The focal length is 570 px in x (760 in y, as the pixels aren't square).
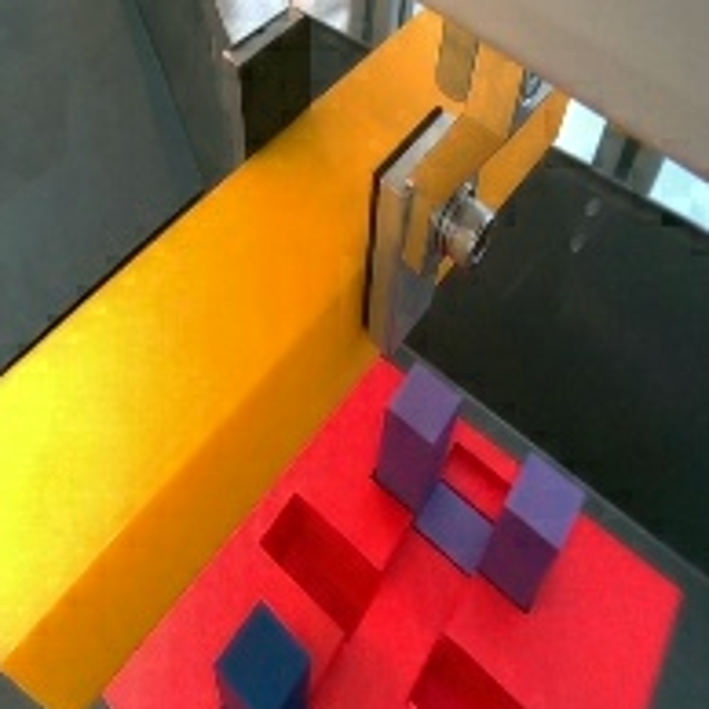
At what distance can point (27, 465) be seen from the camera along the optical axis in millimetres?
93

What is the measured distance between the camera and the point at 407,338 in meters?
0.472

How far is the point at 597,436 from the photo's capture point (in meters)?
0.402

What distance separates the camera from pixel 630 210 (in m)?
0.341

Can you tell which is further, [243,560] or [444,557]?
[444,557]

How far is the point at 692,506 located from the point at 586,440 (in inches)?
2.66

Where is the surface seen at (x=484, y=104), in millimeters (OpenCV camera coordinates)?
(24, -35, 109)

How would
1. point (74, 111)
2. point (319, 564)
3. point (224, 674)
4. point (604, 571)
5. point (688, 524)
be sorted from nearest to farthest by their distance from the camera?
point (224, 674)
point (604, 571)
point (319, 564)
point (688, 524)
point (74, 111)

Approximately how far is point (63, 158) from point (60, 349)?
0.426m

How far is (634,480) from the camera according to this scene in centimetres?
39.9

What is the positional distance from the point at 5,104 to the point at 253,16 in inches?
16.52

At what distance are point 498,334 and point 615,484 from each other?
110 millimetres

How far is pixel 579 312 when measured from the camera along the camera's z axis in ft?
1.235

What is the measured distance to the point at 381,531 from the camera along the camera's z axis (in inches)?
12.99

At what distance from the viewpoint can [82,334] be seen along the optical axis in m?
0.106

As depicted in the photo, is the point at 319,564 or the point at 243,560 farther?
the point at 319,564

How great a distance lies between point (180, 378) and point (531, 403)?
35.8 centimetres

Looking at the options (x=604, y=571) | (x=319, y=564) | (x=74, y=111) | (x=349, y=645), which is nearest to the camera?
(x=349, y=645)

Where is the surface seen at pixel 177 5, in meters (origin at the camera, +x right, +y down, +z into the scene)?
(-0.152, -0.225, 0.481)

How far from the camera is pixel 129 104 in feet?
1.655

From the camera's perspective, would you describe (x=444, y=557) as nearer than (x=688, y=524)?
Yes

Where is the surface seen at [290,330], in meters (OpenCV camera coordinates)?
(-0.013, -0.003, 0.111)

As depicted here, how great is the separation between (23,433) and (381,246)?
2.84 inches
